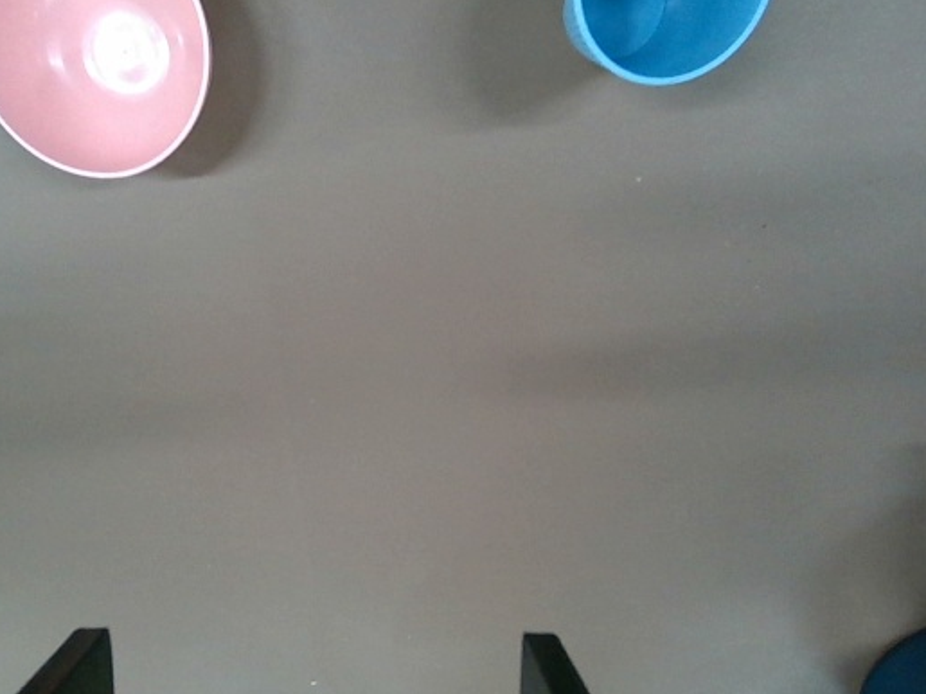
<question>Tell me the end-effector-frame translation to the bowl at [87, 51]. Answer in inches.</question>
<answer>Left by 6 inches, up by 9 inches, forward by 11 inches.</answer>
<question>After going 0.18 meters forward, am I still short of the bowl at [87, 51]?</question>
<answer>Yes.</answer>
